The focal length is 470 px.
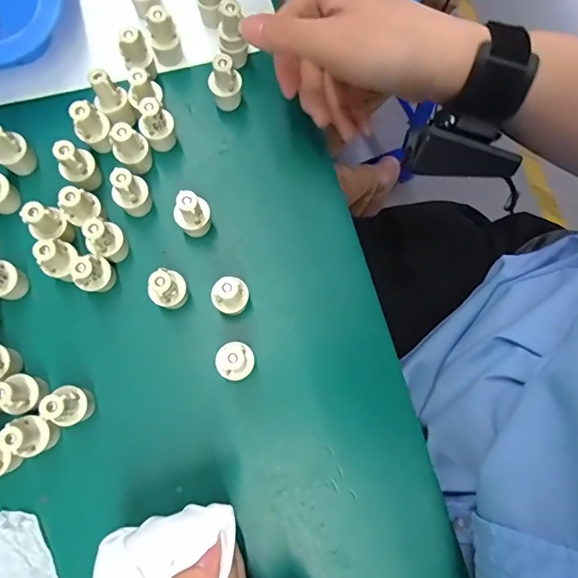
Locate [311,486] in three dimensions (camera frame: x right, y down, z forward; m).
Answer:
(0.014, 0.128, 0.302)

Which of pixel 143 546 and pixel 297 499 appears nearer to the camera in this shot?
pixel 143 546

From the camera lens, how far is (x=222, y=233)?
1.111 feet

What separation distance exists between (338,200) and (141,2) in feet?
0.71

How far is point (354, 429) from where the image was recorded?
31.0 cm

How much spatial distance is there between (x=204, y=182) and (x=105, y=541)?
0.24 metres

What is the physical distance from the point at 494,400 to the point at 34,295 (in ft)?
1.08

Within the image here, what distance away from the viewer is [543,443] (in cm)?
22.8

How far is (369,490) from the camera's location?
30.4cm

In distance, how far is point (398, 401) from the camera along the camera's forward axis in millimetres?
315

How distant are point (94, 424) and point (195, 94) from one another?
0.25 metres

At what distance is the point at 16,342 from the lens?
31.4cm

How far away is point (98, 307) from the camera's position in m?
0.32

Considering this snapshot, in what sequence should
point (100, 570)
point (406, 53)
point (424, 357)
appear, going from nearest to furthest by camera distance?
point (100, 570) < point (406, 53) < point (424, 357)

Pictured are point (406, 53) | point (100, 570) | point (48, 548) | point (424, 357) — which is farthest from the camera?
point (424, 357)

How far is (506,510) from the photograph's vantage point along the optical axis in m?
0.24

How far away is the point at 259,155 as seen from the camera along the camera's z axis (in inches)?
13.76

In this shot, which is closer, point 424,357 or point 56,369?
point 56,369

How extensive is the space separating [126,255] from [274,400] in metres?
0.14

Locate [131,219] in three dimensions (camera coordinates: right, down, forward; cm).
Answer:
(-11.3, -5.0, 33.4)

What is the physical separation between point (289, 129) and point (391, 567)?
1.016 ft

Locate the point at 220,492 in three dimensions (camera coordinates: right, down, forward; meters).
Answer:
(-0.044, 0.131, 0.299)

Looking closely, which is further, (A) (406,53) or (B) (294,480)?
(B) (294,480)
